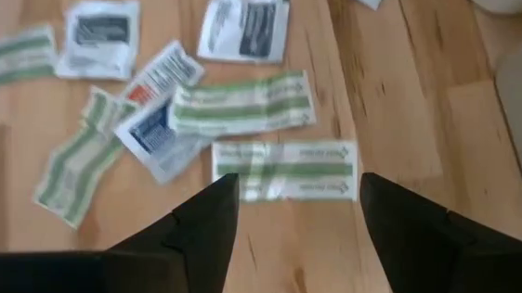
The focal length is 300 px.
the green-striped strip tip-to-tip length: 8.4cm.
the green-striped strip camera depth: 17.4cm.
the green-striped strip physical width: 3.2cm.
